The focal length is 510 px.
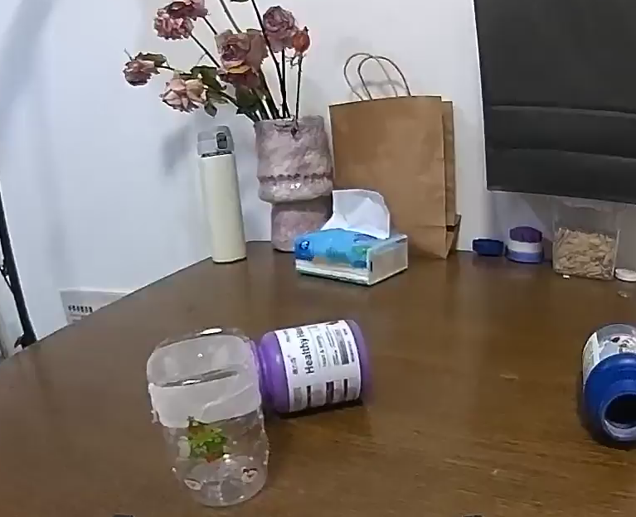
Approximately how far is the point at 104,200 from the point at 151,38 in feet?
1.45

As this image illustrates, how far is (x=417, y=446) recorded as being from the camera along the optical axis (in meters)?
0.33

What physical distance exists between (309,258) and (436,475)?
1.517ft

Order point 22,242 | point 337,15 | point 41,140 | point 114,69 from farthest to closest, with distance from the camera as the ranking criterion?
point 22,242
point 41,140
point 114,69
point 337,15

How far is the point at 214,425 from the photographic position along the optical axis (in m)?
0.26

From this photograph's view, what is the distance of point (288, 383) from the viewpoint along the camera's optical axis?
35.2cm

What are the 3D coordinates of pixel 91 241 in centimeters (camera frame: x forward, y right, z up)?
(131.3, -61.6, 7.1)

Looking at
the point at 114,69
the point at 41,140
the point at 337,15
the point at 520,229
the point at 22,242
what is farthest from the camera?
the point at 22,242

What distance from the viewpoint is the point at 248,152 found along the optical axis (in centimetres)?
101.7

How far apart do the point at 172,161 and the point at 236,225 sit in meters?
0.35

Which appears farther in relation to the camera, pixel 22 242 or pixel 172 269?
pixel 22 242

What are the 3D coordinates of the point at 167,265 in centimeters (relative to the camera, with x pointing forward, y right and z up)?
(120.5, -36.4, -0.8)

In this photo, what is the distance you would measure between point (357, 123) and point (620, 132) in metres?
0.42

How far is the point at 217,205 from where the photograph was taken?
85.0cm

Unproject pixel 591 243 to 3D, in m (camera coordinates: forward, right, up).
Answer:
(0.670, 0.395, 0.042)

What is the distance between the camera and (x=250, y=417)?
0.883ft

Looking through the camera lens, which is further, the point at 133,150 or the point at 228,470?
the point at 133,150

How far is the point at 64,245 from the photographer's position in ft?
4.52

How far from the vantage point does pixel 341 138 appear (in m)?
0.87

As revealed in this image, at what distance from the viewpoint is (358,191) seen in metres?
0.72

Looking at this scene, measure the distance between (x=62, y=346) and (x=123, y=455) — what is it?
0.953 ft

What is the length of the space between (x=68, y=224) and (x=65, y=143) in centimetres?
23.5

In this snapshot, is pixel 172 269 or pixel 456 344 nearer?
pixel 456 344
